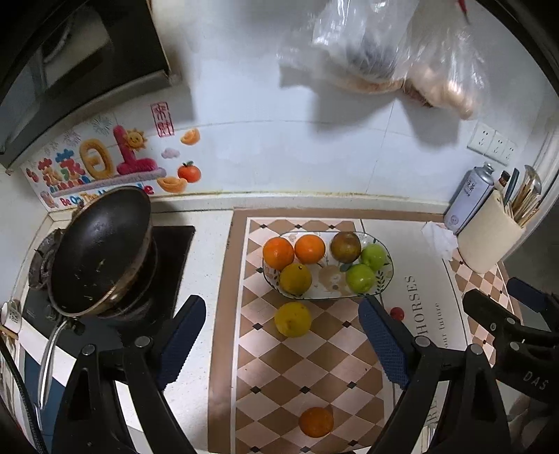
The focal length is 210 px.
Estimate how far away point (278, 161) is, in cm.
44.7
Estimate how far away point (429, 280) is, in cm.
41.2
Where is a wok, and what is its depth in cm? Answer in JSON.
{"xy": [100, 250], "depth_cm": 37.0}
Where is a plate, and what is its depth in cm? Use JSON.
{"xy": [384, 279], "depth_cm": 39.7}
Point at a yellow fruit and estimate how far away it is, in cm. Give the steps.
Location: (292, 319)
Edge pixels: (276, 328), (310, 311)
Apparent span = √((310 - 276)² + (328 - 311)²) = 38 px
Physical span ≈ 6.0 cm
Depth = focal length × physical span / apparent span = 210 × 6.0 / 38 = 33.2 cm
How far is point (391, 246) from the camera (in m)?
0.473
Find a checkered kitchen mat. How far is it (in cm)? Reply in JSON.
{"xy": [314, 367], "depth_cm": 31.5}
